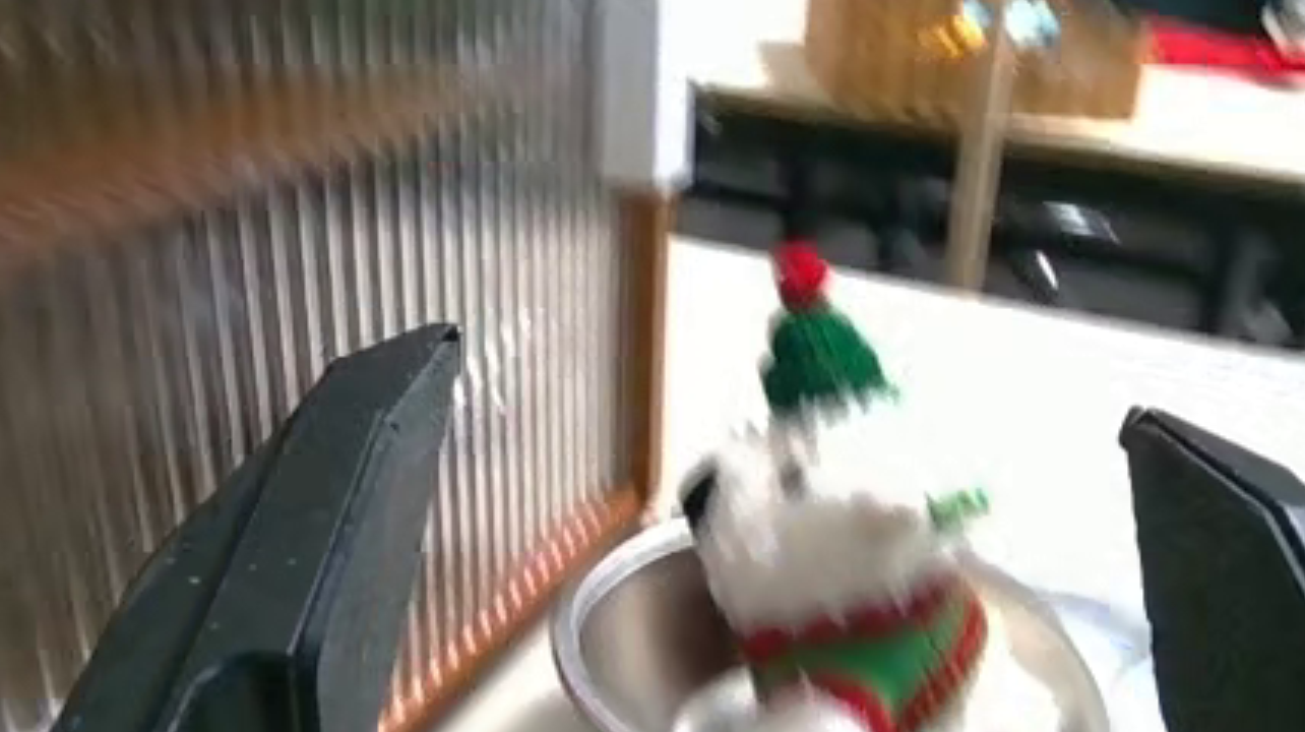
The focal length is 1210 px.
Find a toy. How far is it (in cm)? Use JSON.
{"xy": [897, 718], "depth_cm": 29.4}
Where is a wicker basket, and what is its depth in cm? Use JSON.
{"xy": [864, 65], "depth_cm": 109.8}
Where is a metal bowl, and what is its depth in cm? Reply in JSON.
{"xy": [641, 642], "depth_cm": 34.5}
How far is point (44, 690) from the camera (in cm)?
20.9
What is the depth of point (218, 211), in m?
0.226
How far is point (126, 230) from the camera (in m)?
0.208
